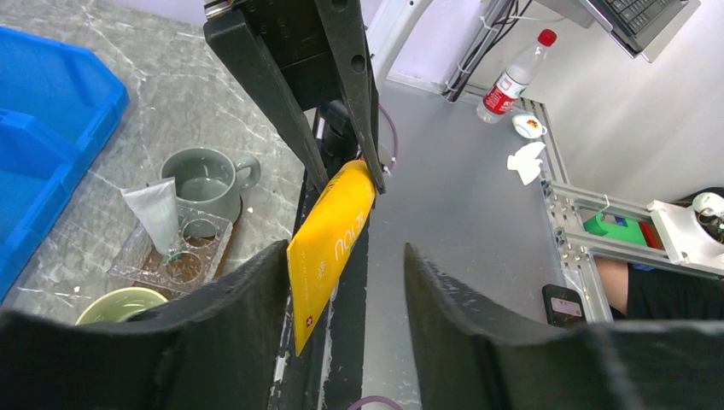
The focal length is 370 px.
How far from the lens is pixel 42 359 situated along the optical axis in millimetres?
38

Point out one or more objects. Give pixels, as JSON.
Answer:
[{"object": "clear holder", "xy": [174, 251]}, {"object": "brown tray", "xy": [236, 225]}]

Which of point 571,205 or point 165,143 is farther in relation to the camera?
point 571,205

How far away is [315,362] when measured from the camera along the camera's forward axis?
0.49 metres

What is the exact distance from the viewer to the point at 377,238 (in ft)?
2.04

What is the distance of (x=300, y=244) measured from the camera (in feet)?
0.44

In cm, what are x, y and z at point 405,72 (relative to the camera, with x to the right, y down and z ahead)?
(10.6, -32.5, 88.6)

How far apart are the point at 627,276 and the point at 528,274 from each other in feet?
1.05

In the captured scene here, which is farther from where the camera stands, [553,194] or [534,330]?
[553,194]

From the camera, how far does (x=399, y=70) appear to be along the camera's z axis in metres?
0.88

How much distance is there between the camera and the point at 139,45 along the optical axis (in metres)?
0.71

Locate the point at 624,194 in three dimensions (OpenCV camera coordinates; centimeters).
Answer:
(118.9, -5.9, 164.7)

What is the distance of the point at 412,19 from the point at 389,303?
0.41m

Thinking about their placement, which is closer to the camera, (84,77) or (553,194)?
(84,77)

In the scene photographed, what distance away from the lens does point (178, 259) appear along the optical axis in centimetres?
41.7

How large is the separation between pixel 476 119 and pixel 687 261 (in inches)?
20.91

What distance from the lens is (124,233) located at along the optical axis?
0.52 metres

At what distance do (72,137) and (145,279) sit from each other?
340 millimetres
